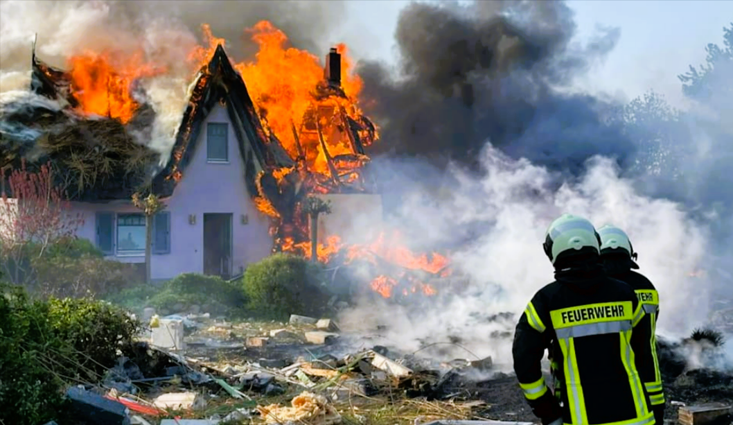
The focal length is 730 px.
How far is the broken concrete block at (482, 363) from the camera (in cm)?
977.0
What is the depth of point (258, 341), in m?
12.367
